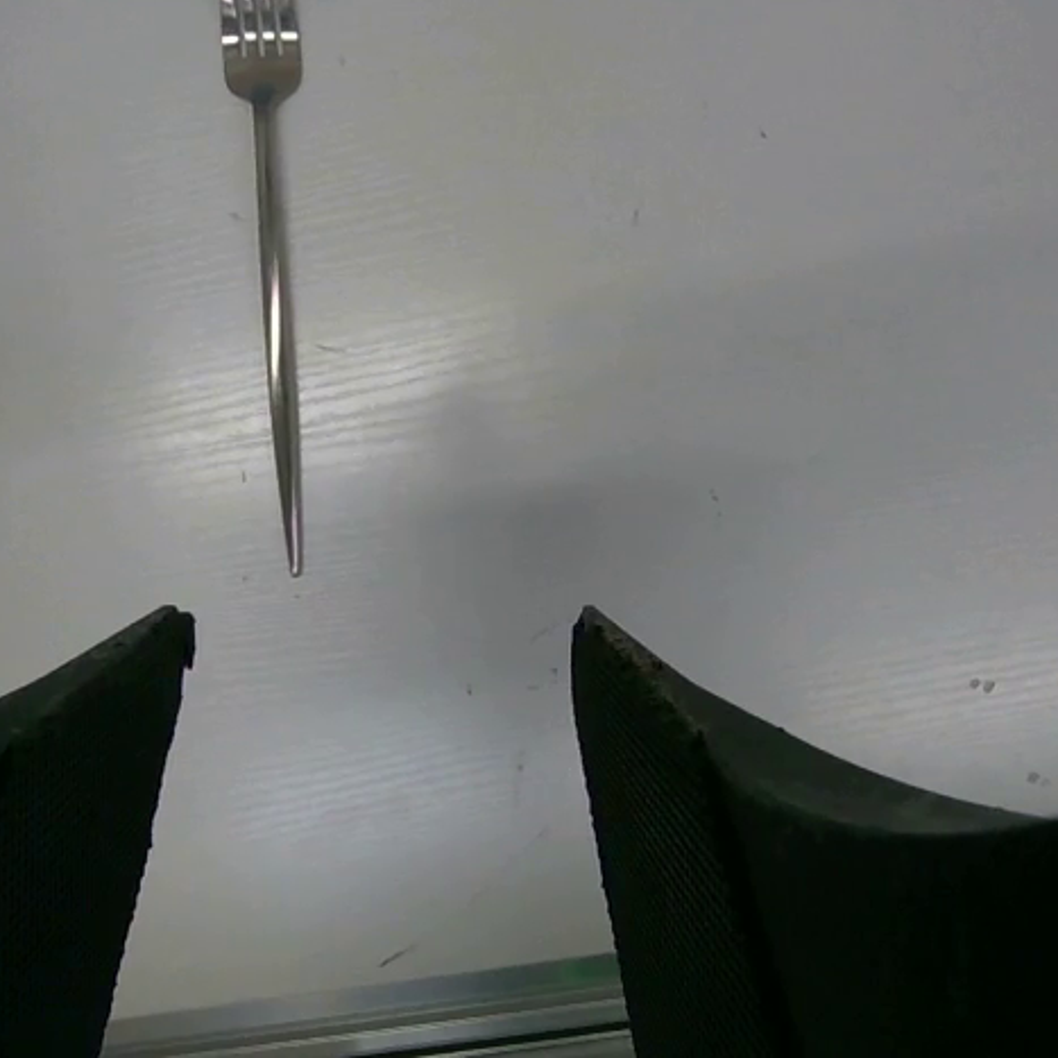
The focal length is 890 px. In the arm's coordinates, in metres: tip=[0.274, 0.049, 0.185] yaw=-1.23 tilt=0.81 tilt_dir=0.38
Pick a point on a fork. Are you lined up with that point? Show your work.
Fork: at (259, 16)
Going straight down, the gripper lands at: (415, 532)
Error right in the image ≈ -0.054 m
Error up in the image ≈ 0.177 m
Image right, in the arm's axes = (cos(yaw), sin(yaw)) = (cos(-1.23), sin(-1.23)) = (0.334, -0.942)
Image up, in the arm's axes = (-sin(yaw), cos(yaw)) = (0.942, 0.334)
Move = error right × image right + error up × image up = -0.054 × (0.334, -0.942) + 0.177 × (0.942, 0.334) = (0.149, 0.110) m
New position = tip + move = (0.274, 0.049) + (0.149, 0.110) = (0.423, 0.159) m
Distance to move = √(0.149² + 0.110²) = 0.185 m
Lined up (within 0.02 m)? 0.185 ≥ 0.02, so no
